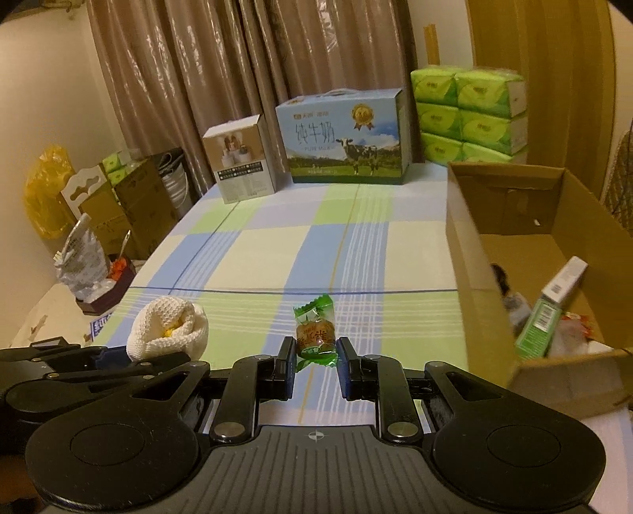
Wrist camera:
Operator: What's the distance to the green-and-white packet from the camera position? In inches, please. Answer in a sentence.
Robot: It's about 9.6 inches away.
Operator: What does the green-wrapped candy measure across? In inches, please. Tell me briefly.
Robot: About 0.8 inches, judging by the image.
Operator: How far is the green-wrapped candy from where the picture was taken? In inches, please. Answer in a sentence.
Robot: Its depth is about 5.6 inches.
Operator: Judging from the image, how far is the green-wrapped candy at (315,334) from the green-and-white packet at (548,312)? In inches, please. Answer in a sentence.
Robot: My estimate is 10.6 inches.
